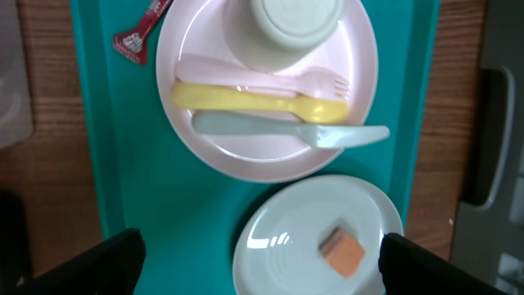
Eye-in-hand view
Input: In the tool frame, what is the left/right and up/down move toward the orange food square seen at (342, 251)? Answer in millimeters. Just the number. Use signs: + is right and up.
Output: [81, -140]
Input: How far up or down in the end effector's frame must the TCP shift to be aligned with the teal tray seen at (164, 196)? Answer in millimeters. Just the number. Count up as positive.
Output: -77
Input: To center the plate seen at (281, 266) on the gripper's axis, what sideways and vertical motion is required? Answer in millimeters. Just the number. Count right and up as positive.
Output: [20, -168]
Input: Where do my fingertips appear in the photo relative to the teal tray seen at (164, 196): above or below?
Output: below
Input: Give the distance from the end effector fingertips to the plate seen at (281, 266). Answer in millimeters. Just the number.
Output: 213
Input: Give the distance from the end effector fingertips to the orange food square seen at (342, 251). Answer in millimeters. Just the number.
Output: 204
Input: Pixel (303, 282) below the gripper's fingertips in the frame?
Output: yes
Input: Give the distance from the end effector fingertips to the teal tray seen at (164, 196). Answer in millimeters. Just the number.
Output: 177
